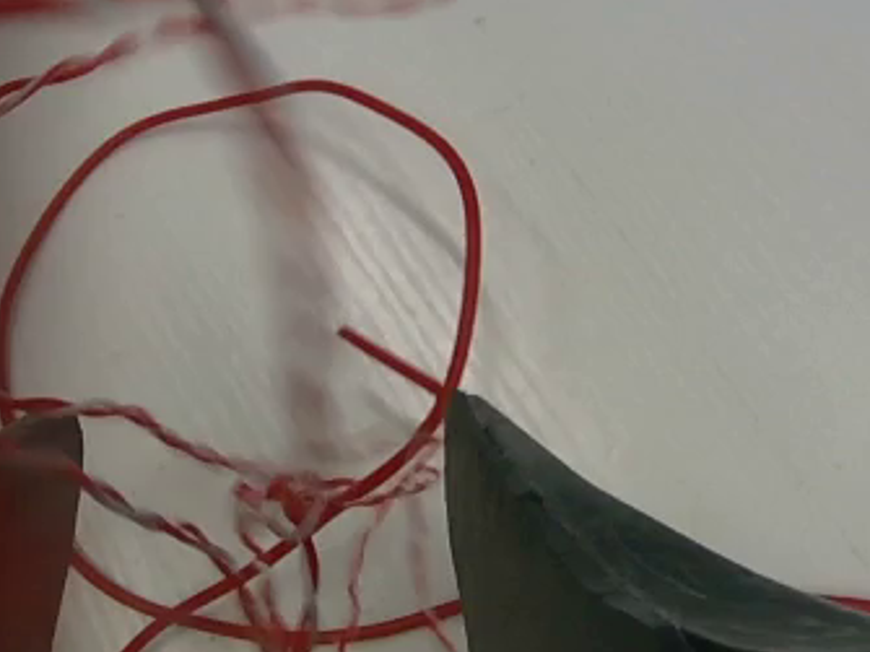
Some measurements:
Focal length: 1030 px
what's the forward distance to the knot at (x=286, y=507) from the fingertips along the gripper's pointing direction 1.4 inches
